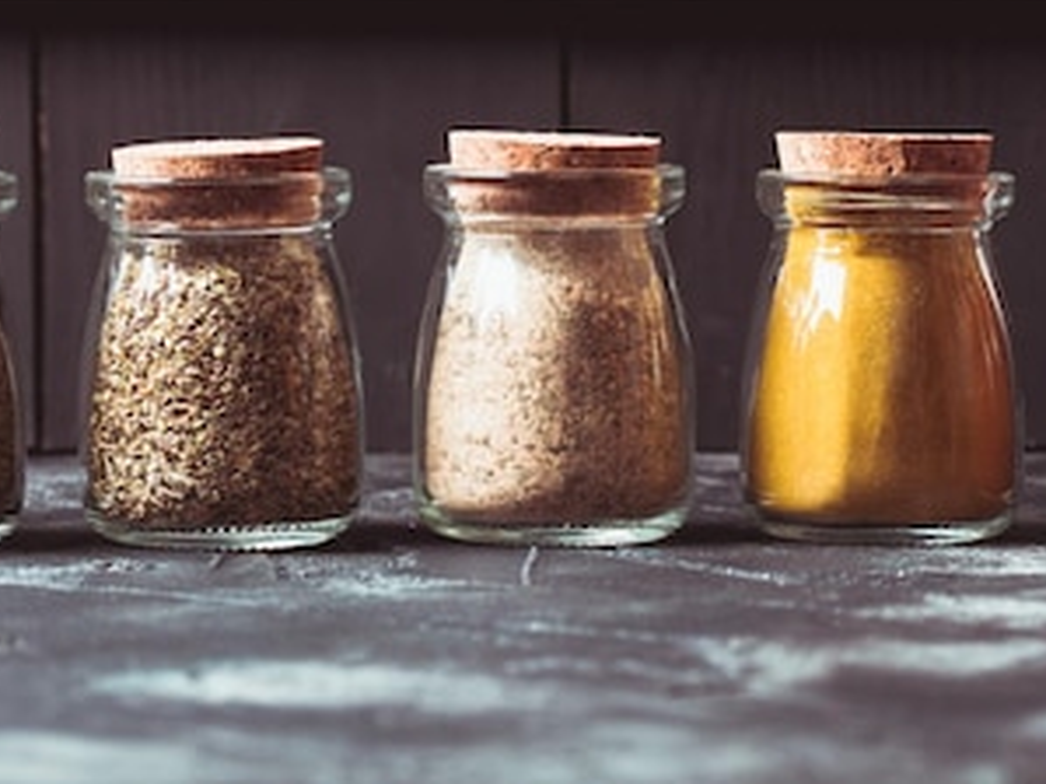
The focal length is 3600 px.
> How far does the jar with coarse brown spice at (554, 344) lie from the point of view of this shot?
Roughly 77.8 centimetres from the viewpoint.
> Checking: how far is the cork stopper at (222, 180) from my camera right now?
About 78.0 centimetres.
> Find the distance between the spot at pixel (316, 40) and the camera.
Somewhere near 94.9 centimetres.
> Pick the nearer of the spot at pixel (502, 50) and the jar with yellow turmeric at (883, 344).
That's the jar with yellow turmeric at (883, 344).
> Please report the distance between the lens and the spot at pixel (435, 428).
The camera is 79.6 centimetres from the spot at pixel (435, 428).
